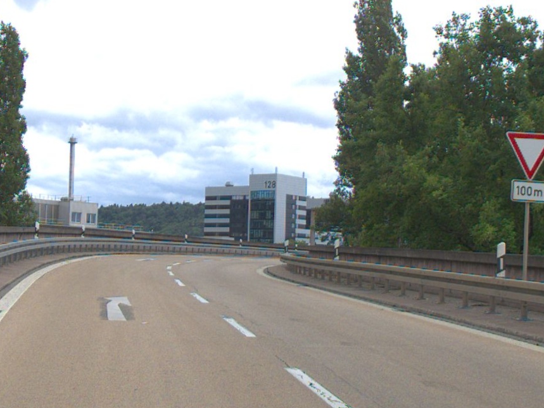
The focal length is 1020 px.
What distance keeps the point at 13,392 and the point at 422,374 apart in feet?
13.9

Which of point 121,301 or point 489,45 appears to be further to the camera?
point 489,45

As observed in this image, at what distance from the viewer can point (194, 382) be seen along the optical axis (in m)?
9.57

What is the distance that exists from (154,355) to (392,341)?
145 inches

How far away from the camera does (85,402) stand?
8.37 m

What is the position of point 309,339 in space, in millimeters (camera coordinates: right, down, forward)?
(495, 1701, 13514)

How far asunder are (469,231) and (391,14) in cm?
2919

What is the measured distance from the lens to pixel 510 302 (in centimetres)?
2041

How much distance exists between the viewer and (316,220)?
184 feet

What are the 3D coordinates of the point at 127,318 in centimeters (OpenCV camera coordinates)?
(-221, 166, 1547)

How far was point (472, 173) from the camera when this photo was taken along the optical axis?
27489 mm

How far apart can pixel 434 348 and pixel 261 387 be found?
4129mm

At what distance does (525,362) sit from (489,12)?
763 inches

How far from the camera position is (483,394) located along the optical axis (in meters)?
9.44

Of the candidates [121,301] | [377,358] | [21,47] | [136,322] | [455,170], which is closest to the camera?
[377,358]

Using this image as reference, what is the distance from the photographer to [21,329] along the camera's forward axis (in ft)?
43.4

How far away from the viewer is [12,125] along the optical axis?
58.1 metres

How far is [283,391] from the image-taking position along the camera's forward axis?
30.3 ft

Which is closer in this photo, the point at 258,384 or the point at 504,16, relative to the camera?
the point at 258,384

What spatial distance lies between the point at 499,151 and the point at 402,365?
16595mm

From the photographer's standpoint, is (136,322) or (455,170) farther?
(455,170)

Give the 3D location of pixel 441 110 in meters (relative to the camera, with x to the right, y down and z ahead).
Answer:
(4.91, -2.58, 30.24)

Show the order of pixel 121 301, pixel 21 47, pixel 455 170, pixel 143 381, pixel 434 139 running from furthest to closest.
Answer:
pixel 21 47 → pixel 434 139 → pixel 455 170 → pixel 121 301 → pixel 143 381
